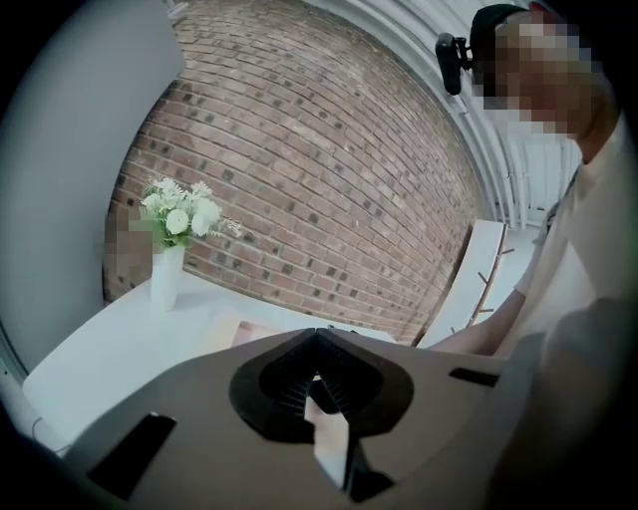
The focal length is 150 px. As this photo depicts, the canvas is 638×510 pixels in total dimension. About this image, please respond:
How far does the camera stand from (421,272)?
0.911 meters

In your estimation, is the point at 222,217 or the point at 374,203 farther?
the point at 374,203

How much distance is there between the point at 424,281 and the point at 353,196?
82.9 centimetres

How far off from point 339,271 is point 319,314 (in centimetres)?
24.0

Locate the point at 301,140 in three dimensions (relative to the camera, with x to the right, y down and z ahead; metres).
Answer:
(-0.056, -0.452, 0.508)

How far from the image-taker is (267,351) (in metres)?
0.073

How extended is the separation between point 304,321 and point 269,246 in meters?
0.348

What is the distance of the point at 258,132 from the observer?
45.4 cm

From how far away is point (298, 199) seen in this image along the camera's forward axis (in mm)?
565

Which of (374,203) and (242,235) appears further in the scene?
(374,203)

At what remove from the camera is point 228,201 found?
0.490m

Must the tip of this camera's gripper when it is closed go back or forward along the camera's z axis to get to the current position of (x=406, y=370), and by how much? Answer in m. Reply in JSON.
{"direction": "back", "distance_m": 0.059}

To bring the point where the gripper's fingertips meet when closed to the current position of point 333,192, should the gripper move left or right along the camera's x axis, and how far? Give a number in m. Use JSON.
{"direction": "right", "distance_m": 0.065}

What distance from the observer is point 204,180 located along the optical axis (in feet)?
1.451

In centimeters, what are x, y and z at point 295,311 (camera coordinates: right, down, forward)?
(-9.3, 25.5, 65.9)

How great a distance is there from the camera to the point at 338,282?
713 mm

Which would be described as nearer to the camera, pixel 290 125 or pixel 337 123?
pixel 290 125

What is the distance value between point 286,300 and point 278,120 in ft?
2.477

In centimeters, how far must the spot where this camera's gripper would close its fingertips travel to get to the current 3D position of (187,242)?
30.8

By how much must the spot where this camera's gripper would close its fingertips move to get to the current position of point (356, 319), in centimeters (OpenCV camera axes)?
(22.6, 31.7, 70.6)

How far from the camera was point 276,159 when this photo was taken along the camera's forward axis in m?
0.502

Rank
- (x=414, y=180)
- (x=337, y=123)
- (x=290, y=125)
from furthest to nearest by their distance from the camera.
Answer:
(x=414, y=180), (x=337, y=123), (x=290, y=125)

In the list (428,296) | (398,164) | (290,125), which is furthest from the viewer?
(428,296)

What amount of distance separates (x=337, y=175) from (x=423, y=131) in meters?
0.739

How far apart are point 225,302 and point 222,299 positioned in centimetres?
1.8

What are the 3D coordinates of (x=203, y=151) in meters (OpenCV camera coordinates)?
(-0.412, -0.382, 0.412)

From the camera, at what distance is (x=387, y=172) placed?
2.143 feet
